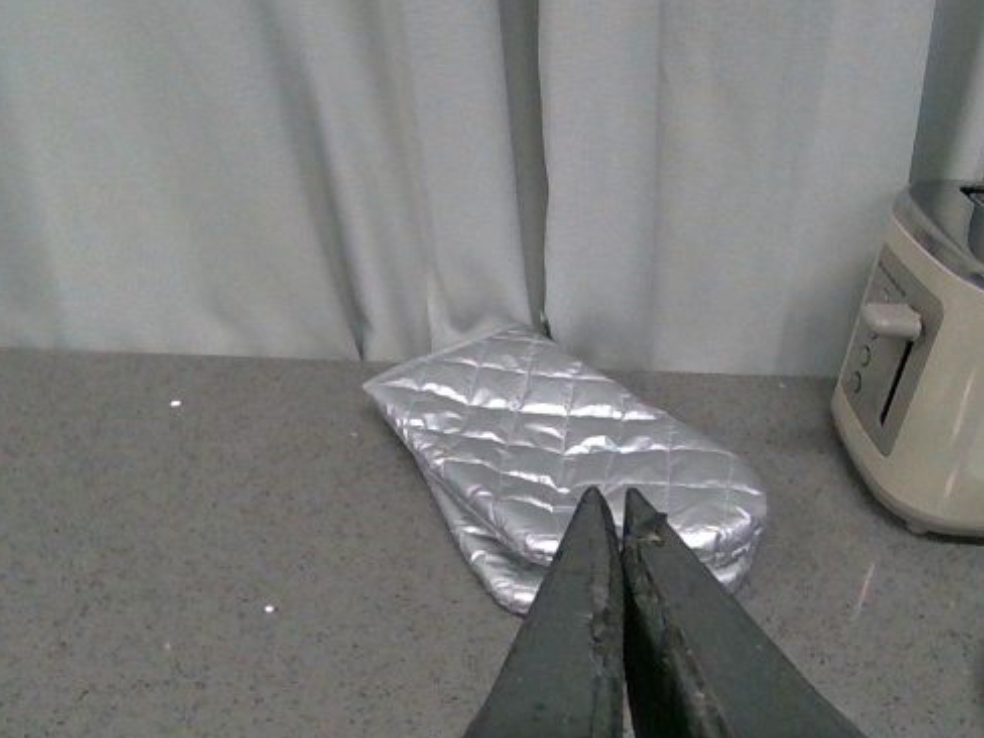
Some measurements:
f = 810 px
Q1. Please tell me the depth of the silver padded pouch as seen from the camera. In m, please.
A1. 0.551 m

